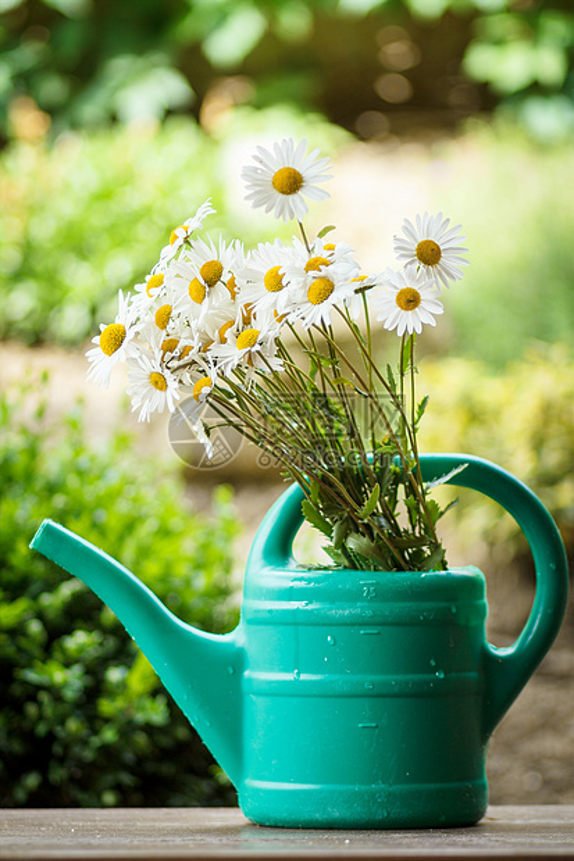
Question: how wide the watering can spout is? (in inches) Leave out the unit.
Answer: 1.3

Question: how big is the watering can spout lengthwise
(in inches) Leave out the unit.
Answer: 8.5

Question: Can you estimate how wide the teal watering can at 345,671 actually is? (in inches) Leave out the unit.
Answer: 13.2

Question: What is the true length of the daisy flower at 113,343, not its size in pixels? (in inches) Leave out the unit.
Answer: 2.3

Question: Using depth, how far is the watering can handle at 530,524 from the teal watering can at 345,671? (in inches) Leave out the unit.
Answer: 6.9

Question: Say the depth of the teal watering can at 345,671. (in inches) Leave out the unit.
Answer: 37.2

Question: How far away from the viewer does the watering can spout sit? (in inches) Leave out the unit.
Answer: 39.7

